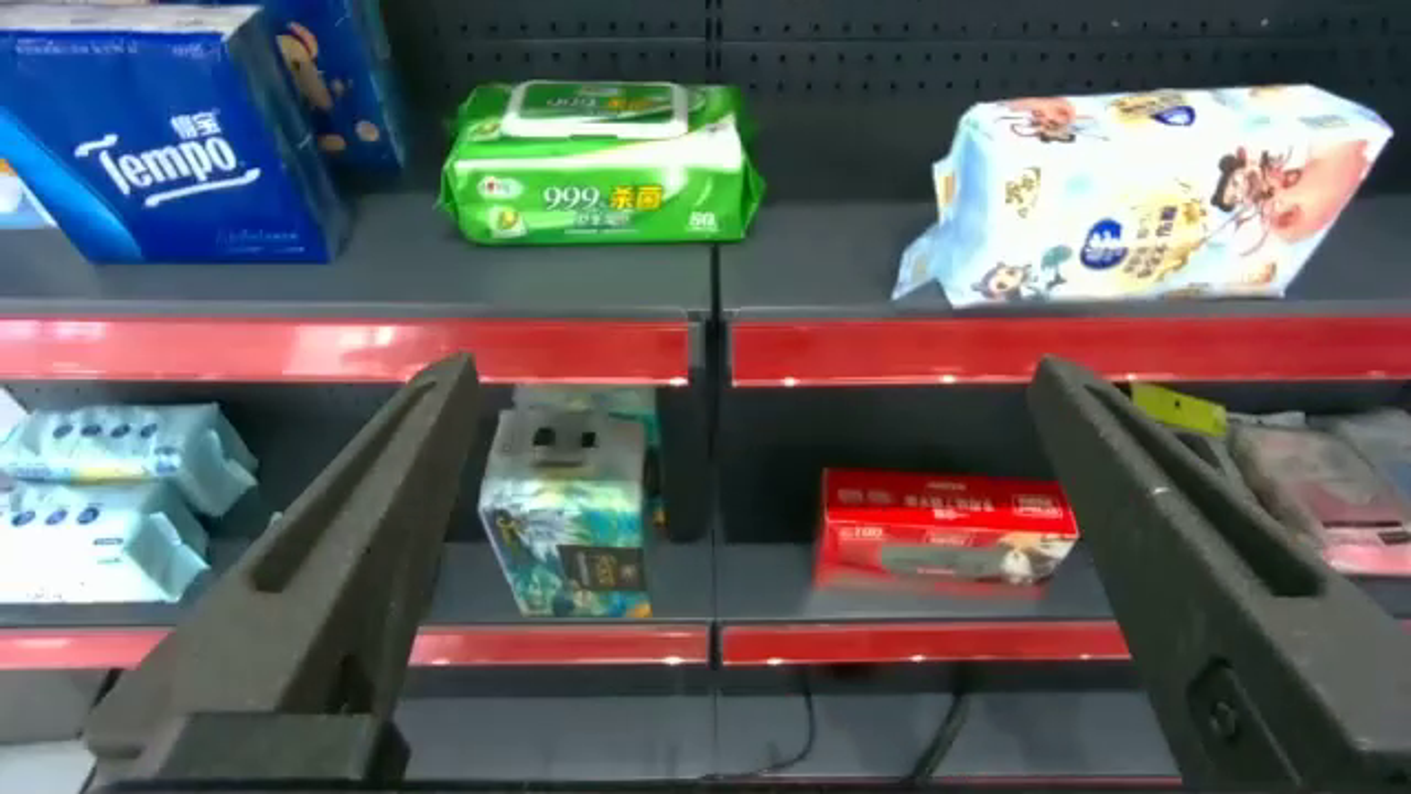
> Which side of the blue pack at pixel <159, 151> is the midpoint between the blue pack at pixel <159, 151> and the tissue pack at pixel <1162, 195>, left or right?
right
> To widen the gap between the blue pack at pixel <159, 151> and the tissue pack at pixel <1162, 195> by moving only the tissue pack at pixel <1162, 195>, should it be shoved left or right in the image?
right
